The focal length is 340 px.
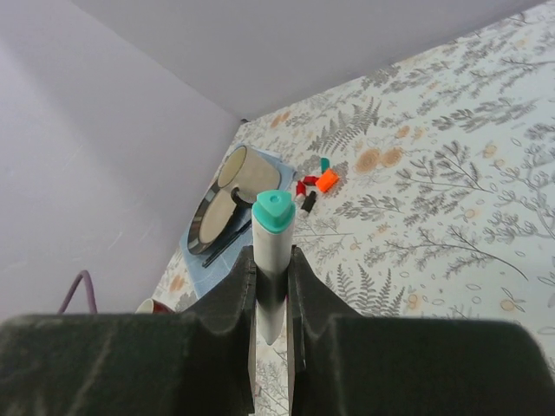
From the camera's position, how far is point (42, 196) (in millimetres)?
797

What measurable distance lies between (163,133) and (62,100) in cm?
24.3

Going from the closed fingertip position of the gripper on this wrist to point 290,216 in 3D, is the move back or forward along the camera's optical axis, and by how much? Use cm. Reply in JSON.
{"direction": "back", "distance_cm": 3.9}

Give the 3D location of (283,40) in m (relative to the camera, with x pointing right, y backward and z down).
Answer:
(0.009, -0.603, -0.306)

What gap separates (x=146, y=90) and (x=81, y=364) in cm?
98.7

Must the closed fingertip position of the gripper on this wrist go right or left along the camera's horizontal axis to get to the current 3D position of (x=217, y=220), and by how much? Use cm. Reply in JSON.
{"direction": "left", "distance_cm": 13.4}

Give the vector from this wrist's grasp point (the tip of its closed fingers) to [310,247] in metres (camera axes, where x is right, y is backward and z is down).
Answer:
(0.047, -0.321, 0.030)

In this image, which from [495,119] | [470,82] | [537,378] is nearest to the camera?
[537,378]

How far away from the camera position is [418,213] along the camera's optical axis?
0.35 metres

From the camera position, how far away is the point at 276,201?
10.9 cm

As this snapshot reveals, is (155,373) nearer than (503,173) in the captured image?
Yes

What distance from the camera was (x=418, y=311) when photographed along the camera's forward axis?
303 millimetres

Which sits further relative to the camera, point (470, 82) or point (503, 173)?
point (470, 82)

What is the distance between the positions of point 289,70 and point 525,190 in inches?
20.20

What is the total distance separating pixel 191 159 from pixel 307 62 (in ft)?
1.54

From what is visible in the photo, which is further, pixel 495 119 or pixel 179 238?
pixel 179 238

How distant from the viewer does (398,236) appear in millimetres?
361

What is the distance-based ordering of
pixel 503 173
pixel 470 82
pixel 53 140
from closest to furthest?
pixel 503 173, pixel 470 82, pixel 53 140

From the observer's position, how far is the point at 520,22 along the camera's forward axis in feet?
1.21

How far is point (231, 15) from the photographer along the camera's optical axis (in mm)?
602

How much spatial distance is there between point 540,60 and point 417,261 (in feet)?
0.75

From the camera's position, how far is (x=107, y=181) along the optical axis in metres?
0.87

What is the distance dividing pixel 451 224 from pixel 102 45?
2.966ft

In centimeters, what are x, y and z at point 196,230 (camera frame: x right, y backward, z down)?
(-19.2, -80.4, 4.3)

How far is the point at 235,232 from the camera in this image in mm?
668

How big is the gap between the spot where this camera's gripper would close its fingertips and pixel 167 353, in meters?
0.11

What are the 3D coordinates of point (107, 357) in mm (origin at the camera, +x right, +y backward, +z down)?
(-16, -32, 14)
